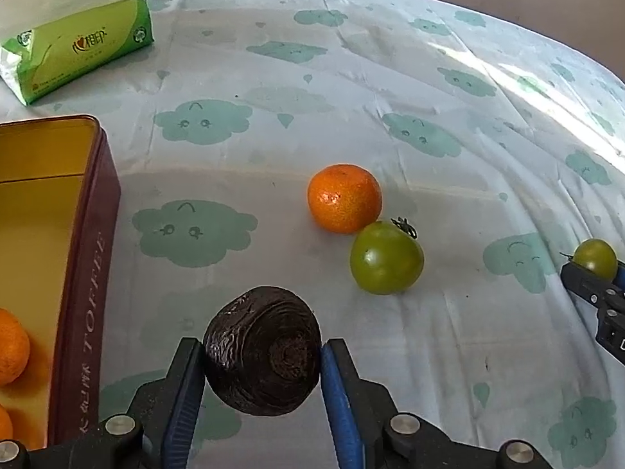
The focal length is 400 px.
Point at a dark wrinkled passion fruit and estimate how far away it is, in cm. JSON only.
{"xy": [263, 358], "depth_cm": 11.1}
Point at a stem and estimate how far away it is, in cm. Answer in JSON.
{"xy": [404, 227], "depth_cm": 19.0}
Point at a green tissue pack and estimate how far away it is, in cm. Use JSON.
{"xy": [74, 33], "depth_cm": 25.8}
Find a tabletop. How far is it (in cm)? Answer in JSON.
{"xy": [266, 100], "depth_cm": 28.4}
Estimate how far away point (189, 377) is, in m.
0.095
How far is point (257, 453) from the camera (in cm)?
15.4
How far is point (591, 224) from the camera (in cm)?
24.9
